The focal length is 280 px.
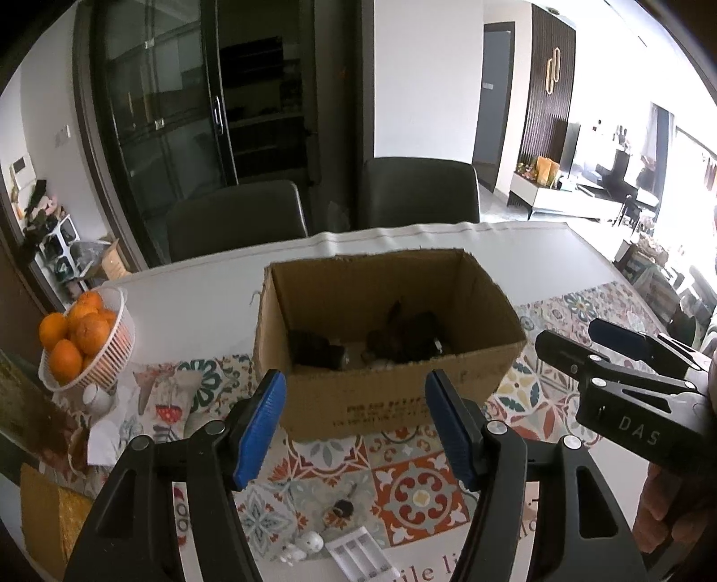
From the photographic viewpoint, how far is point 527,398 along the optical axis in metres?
0.32

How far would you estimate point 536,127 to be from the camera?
184.4 centimetres

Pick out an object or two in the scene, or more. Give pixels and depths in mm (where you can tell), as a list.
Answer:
- white figurine (309, 544)
- small white cup (97, 396)
- white battery holder (359, 558)
- open cardboard box (386, 394): 222 mm

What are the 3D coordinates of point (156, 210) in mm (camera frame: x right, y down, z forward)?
(-1185, -561, 1253)

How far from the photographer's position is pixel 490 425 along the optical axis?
74mm

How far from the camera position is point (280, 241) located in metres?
0.62

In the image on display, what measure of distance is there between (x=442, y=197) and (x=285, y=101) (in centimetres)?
262.9

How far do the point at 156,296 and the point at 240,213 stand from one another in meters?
0.28

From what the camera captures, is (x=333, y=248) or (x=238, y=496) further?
(x=333, y=248)

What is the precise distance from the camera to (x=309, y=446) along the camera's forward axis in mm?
291

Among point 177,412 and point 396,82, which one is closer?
point 177,412

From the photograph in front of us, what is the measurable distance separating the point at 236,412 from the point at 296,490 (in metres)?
0.24

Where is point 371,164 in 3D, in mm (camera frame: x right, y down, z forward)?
(46, -403, 718)

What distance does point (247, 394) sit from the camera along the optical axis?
0.34 meters

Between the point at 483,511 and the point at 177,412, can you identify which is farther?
the point at 177,412

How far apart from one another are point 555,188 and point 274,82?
10.081ft

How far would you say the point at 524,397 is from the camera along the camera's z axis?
0.32m

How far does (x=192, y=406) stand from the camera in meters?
0.32
